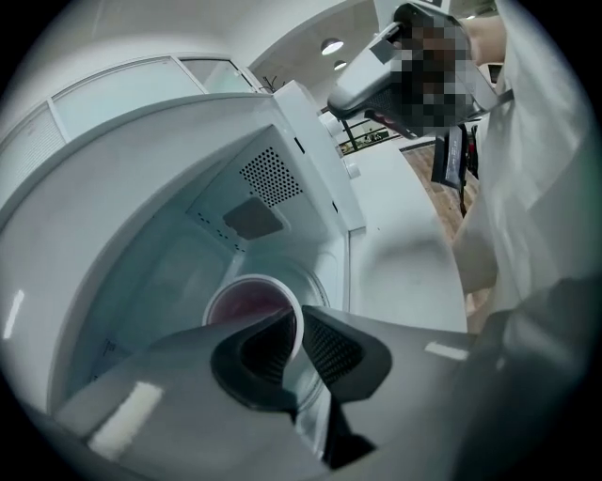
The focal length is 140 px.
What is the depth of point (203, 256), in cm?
28.4
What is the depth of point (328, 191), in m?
0.20
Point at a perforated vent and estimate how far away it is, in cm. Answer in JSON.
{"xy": [271, 174], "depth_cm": 16.1}
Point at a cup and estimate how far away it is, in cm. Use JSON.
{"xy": [246, 303], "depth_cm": 11.9}
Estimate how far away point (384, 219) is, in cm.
24.8
